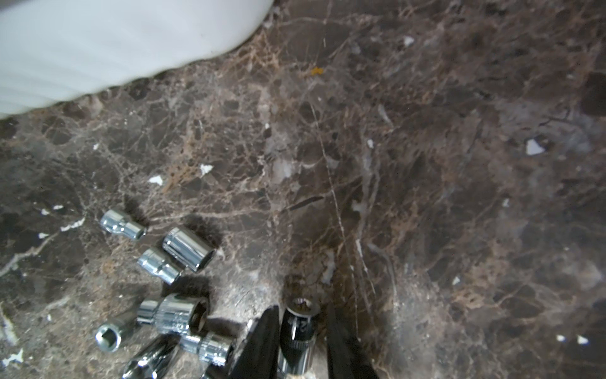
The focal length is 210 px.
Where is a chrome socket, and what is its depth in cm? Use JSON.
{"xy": [186, 246], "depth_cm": 10.0}
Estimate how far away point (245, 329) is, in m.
0.109
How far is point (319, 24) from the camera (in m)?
0.098
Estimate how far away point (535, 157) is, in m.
0.088
